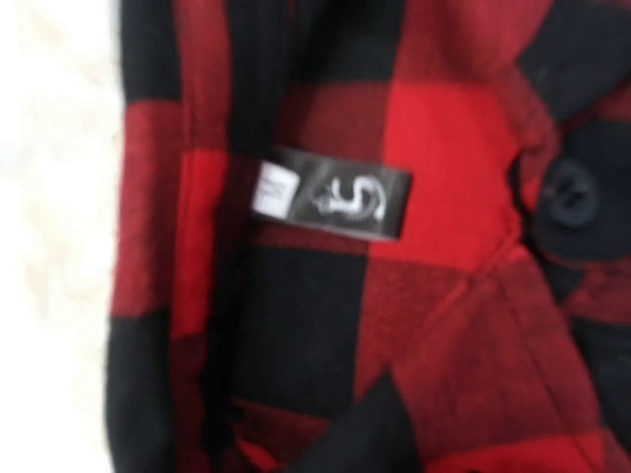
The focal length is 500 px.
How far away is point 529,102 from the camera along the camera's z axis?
10.8 centimetres

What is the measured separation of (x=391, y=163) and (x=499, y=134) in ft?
0.087

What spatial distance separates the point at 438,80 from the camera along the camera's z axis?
120mm

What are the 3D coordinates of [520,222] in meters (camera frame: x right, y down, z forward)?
(0.048, -0.003, 0.110)

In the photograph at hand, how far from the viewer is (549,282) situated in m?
0.108

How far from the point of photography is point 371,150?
0.122 meters

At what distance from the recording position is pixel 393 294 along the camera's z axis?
4.57 inches

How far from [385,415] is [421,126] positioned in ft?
0.224

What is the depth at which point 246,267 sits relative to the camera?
0.127m

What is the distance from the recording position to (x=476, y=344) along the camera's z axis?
0.106m

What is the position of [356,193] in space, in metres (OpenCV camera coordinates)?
(0.011, -0.010, 0.121)

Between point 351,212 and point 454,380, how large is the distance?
4.6 cm

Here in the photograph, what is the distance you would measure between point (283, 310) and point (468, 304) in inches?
1.75

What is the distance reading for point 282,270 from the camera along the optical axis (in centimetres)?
12.5

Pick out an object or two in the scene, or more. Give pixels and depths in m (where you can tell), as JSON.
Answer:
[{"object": "cloth", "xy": [434, 129], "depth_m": 0.119}, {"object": "button", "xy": [569, 193]}, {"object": "black size label", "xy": [335, 193], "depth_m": 0.123}]
